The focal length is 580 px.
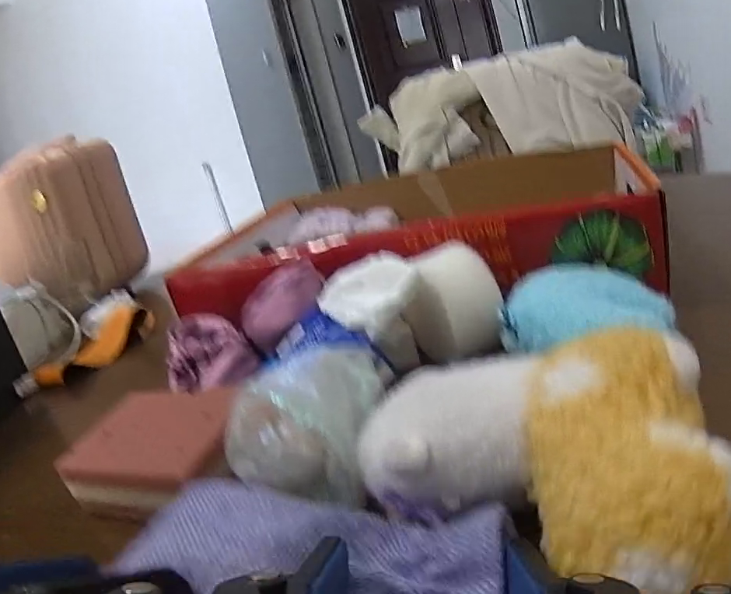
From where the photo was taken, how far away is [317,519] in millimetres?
148

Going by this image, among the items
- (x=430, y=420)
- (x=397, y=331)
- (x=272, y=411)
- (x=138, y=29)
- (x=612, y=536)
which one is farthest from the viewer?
(x=138, y=29)

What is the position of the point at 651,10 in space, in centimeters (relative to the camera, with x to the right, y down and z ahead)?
(112.7, -127.7, 201.5)

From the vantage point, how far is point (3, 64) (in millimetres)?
2991

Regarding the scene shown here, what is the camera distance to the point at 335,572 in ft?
0.36

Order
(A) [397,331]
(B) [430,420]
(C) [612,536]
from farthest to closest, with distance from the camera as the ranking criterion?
(A) [397,331] → (B) [430,420] → (C) [612,536]

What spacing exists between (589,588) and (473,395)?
0.10 meters

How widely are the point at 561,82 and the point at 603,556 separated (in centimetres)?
113.7

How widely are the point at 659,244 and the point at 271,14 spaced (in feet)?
11.88

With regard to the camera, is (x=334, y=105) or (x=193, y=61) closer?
(x=193, y=61)

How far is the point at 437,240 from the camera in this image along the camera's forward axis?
328 mm

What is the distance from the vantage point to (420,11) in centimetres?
434.0

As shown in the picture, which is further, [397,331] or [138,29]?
[138,29]

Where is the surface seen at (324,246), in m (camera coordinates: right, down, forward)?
(-0.024, -0.031, 0.346)

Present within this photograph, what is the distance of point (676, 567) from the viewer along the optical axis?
0.344 feet

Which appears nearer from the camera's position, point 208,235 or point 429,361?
point 429,361

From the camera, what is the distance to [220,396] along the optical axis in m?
0.28

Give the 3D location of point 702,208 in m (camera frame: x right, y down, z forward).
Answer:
(0.307, -0.096, 0.472)

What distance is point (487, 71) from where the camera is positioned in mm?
1147

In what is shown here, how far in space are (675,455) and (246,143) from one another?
116.91 inches

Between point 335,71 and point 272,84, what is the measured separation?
1100mm

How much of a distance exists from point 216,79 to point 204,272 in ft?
8.88

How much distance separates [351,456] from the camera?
0.20 meters
